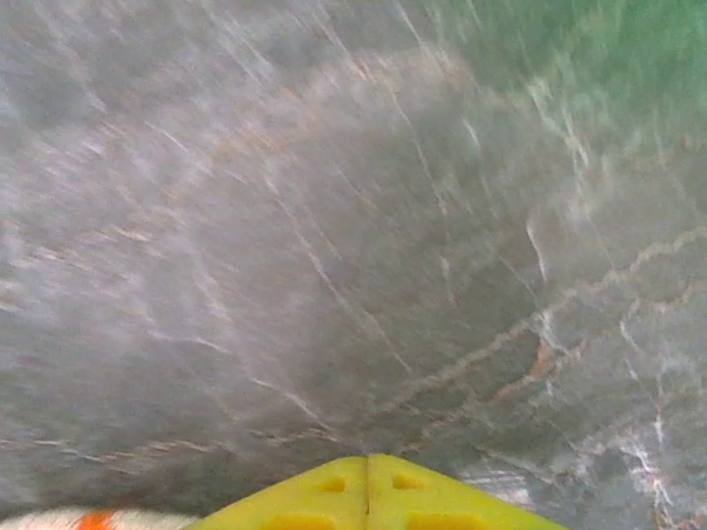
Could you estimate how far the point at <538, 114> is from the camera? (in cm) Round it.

roughly 10 cm

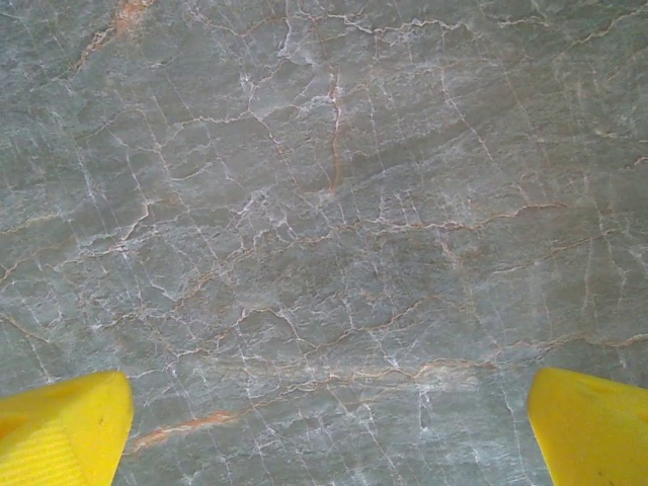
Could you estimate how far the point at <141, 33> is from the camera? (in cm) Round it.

roughly 15 cm

